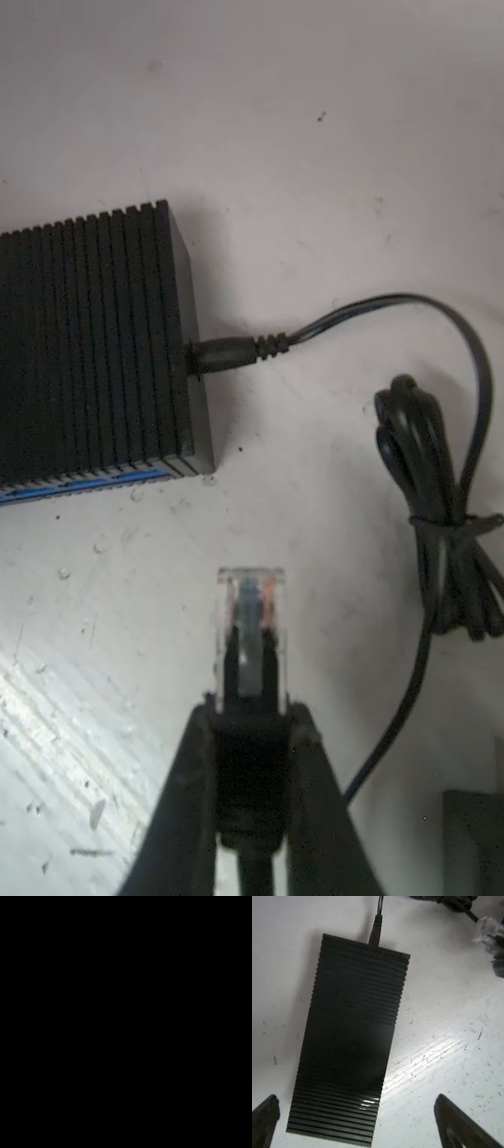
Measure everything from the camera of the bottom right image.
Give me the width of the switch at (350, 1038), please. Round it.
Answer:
6 centimeters.
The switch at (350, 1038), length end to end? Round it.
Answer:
14 centimeters.
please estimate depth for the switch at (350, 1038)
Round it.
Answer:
12 centimeters.
